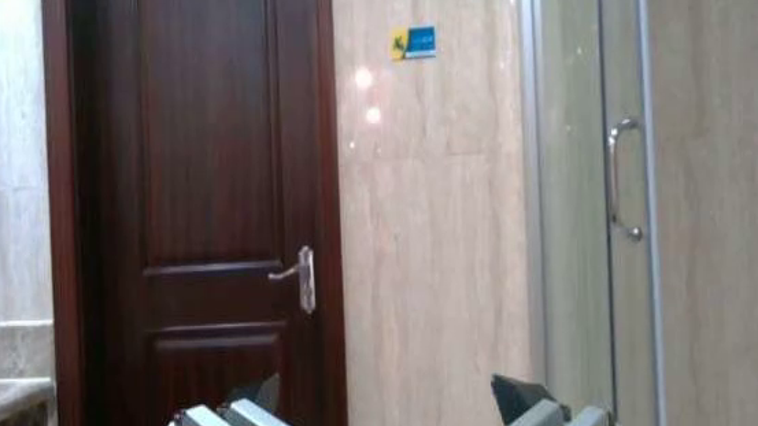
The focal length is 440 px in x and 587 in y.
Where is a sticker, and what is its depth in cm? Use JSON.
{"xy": [411, 41], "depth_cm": 121.9}
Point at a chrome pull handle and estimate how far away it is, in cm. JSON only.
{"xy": [635, 233], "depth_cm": 76.3}
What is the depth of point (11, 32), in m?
1.25
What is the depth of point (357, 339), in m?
1.21
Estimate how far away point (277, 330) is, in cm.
131.0
